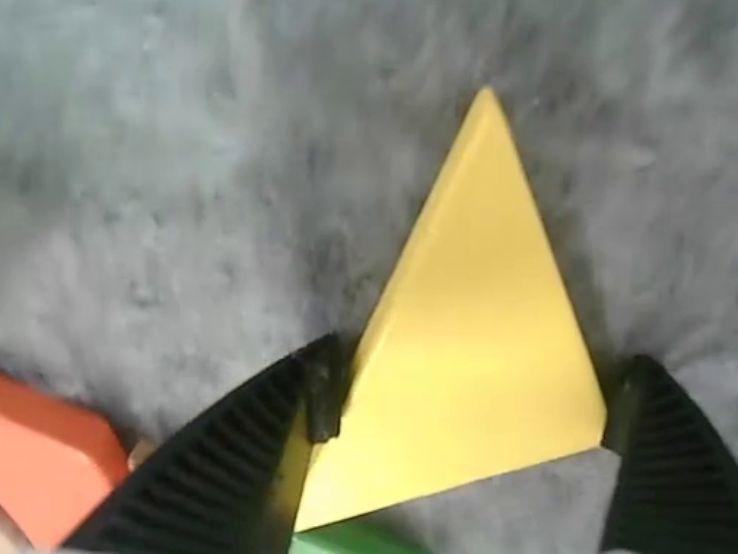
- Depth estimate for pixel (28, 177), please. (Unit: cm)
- Pixel (28, 177) sits about 10.0 cm away.
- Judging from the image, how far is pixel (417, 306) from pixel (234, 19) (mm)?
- Looks like 50 mm.
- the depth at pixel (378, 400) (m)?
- Depth: 0.114 m.
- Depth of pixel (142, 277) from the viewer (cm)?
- Roughly 11.1 cm.
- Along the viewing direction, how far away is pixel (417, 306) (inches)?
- Close to 4.1 in.
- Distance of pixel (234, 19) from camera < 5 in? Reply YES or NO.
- YES
